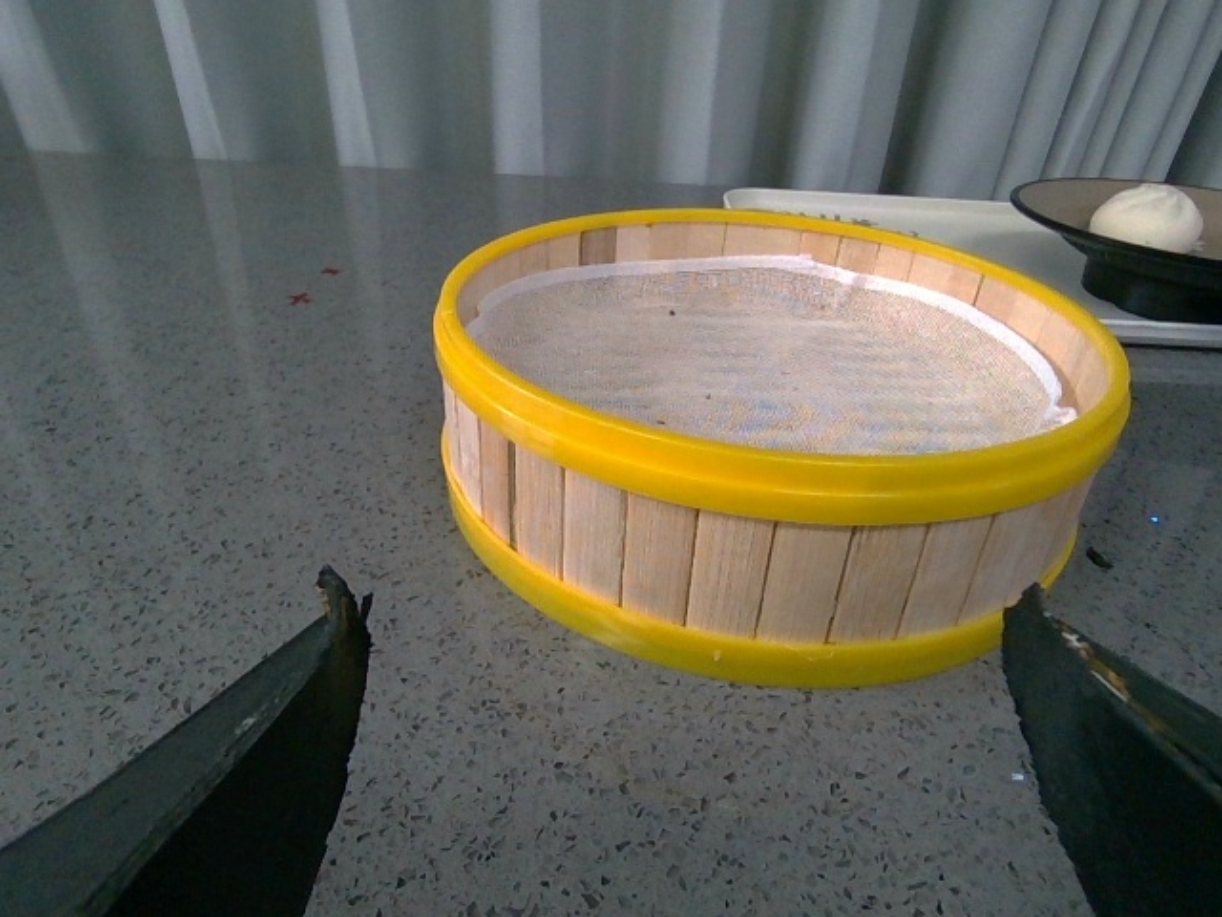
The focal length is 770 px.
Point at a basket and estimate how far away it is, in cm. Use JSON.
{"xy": [736, 562], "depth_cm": 17.9}
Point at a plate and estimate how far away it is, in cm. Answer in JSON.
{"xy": [1156, 285], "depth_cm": 42.2}
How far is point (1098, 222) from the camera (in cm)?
45.4
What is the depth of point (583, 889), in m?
0.151
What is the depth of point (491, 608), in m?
0.219
